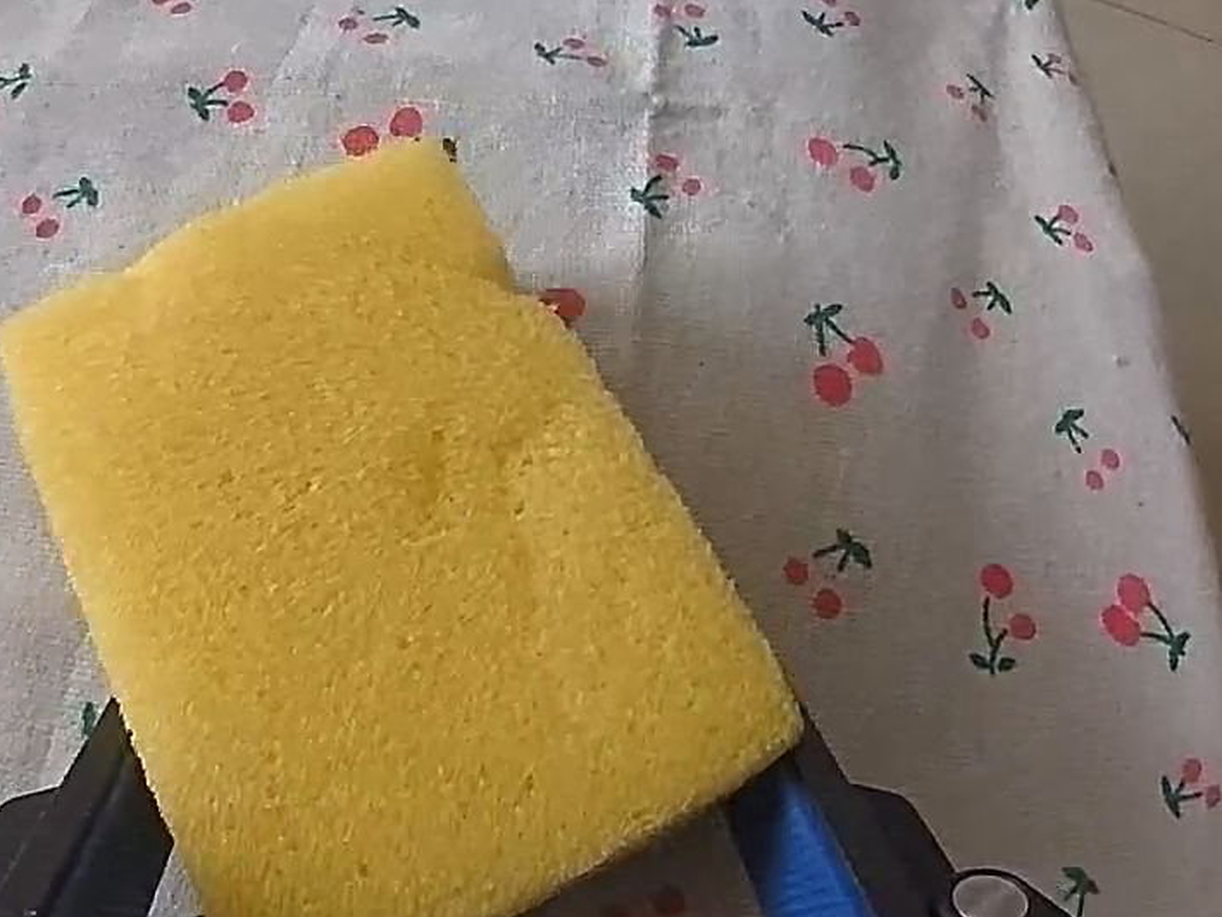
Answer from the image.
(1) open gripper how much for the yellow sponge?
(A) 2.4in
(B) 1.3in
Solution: (A)
